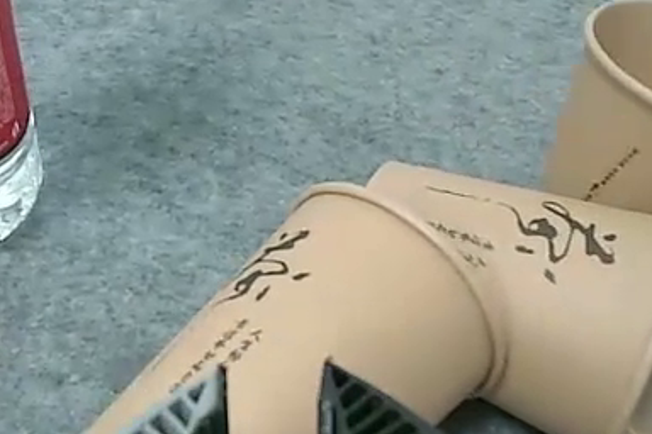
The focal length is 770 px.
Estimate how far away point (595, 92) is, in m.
0.211
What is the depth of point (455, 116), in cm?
30.1
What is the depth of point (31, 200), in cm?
23.9
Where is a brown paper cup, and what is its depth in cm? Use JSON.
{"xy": [574, 363], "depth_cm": 18.4}
